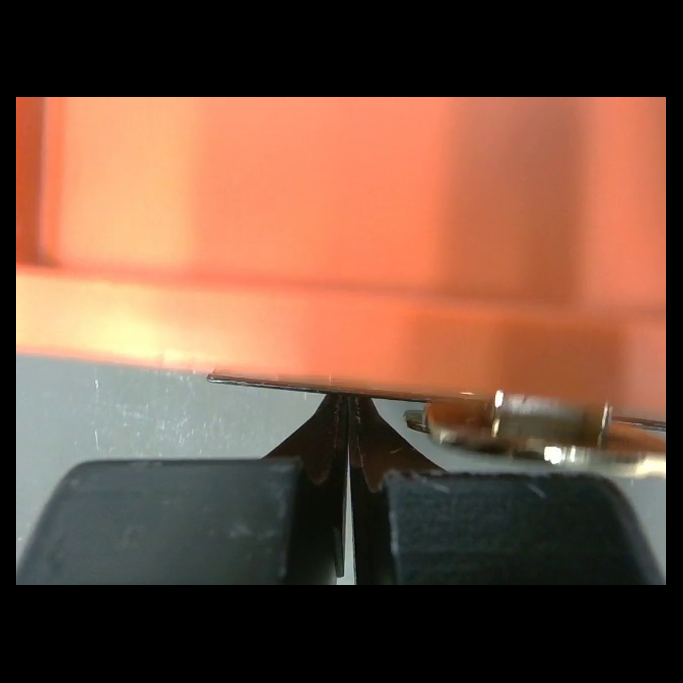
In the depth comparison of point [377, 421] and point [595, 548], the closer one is point [595, 548].
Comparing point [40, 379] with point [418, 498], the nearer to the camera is point [418, 498].
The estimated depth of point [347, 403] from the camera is 12.1 centimeters.
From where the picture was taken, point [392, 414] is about 18.1 centimeters away.
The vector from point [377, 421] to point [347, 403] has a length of 2.0 centimeters.
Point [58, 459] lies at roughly 20.2 centimeters from the camera.
